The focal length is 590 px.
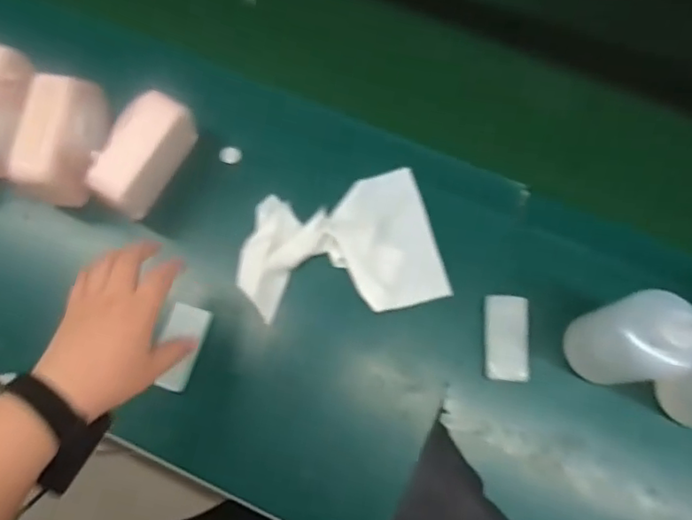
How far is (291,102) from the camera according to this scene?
711 millimetres

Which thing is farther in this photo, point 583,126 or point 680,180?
point 583,126

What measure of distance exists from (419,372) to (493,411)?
0.283ft

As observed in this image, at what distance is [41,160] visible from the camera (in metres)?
0.602

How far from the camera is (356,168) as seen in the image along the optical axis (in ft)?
2.441

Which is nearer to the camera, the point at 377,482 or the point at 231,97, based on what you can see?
the point at 377,482

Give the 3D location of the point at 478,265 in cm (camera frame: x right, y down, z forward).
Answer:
(14.7, 0.6, 65.9)

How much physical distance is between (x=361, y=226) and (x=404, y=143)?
0.150 m

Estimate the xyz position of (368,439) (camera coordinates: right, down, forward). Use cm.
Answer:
(2.4, 19.4, 63.9)

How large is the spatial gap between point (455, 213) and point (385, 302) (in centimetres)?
13.9

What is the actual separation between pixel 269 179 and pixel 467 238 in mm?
249

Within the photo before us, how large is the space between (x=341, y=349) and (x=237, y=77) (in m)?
0.343

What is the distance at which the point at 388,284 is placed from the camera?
647 mm

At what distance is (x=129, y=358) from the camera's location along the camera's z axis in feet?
1.499

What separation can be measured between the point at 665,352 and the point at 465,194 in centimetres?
28.9

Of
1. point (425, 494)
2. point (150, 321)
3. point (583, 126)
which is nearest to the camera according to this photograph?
point (150, 321)

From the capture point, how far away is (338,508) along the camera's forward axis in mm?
626

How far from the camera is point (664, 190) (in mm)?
635

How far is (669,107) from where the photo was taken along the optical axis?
643 millimetres

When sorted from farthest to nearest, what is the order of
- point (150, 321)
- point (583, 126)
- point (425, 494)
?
point (583, 126) → point (425, 494) → point (150, 321)

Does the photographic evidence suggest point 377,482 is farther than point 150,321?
Yes

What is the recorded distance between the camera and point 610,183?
670mm

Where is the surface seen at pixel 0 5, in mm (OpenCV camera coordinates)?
(-692, -509, 1156)
